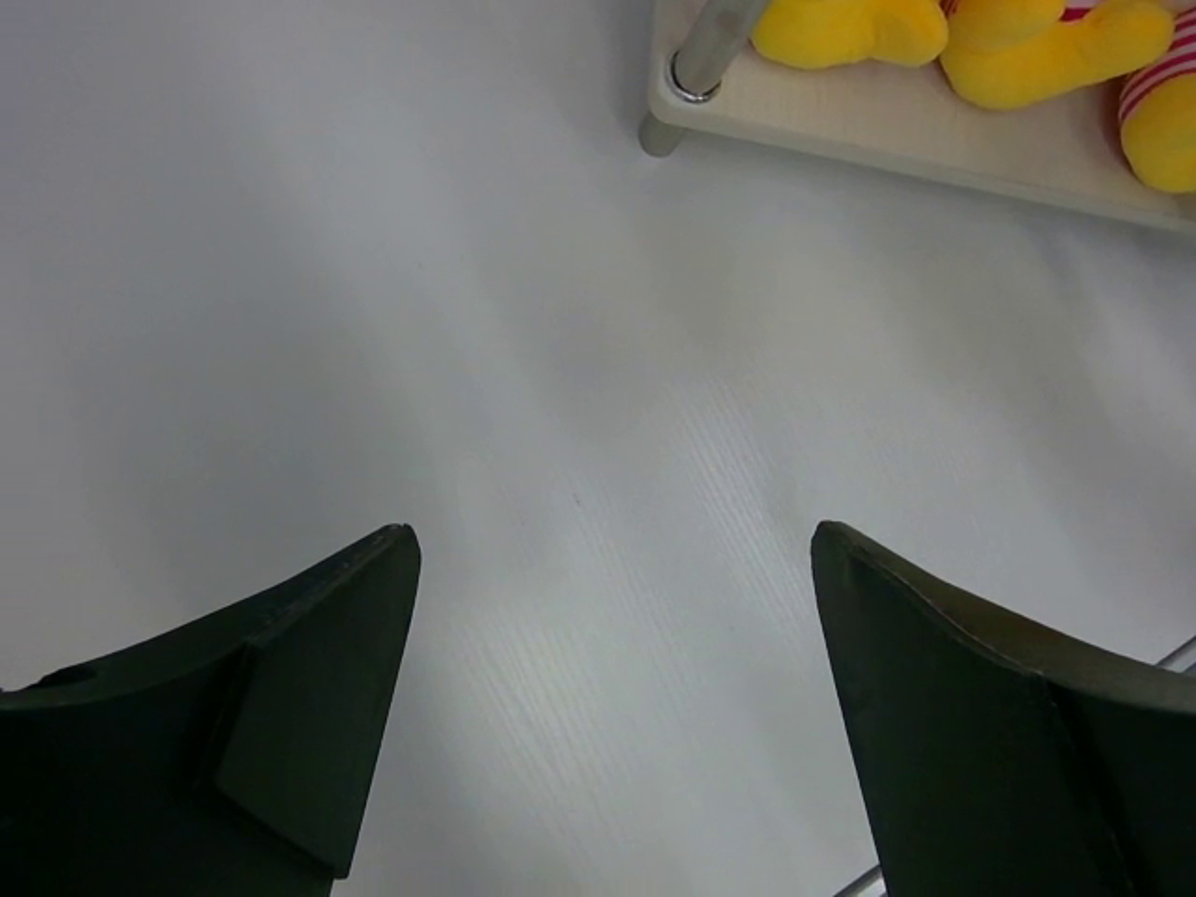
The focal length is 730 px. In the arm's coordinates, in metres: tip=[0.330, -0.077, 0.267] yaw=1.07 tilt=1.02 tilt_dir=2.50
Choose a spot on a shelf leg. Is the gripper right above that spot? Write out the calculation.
Shelf leg: pixel (720, 32)
Going straight down, the gripper lands at: (513, 548)
Offset right in the image: about 0.077 m
Offset up in the image: about 0.227 m
Image right, in the arm's axes = (cos(yaw), sin(yaw)) = (cos(1.07), sin(1.07)) = (0.480, 0.877)
Image up, in the arm's axes = (-sin(yaw), cos(yaw)) = (-0.877, 0.480)
Move = offset right * image right + offset up * image up = 0.077 * (0.480, 0.877) + 0.227 * (-0.877, 0.480) = (-0.162, 0.176) m
Target = tip + move = (0.330, -0.077) + (-0.162, 0.176) = (0.168, 0.099) m
Distance to move = sqrt((-0.162)^2 + 0.176^2) = 0.239 m
Lined up (within 0.02 m)? 0.239 >= 0.02, so no
